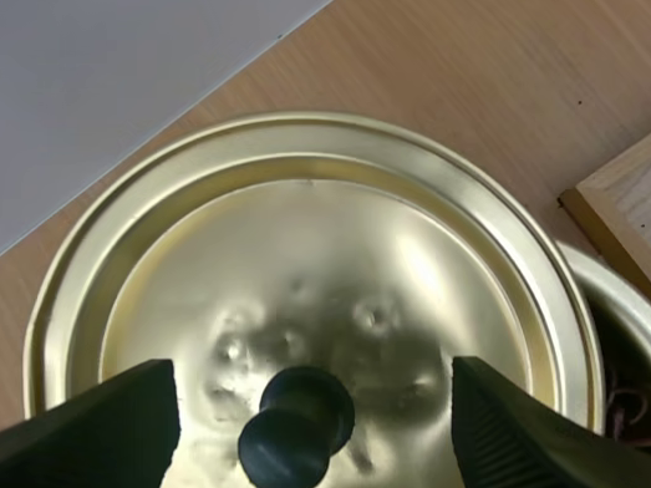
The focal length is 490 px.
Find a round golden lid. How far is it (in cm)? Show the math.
Pixel: (335, 243)
Edges: (28, 335), (593, 335)
Span in the image = 593 - 28 = 565 px
True span ≈ 16.1 cm
Depth = focal length * true span / span in the image = 490 * 16.1 / 565 = 14.0 cm
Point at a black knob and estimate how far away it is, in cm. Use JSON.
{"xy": [301, 426], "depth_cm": 11.3}
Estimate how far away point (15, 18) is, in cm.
27.0
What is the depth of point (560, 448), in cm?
7.4
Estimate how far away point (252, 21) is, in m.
0.249
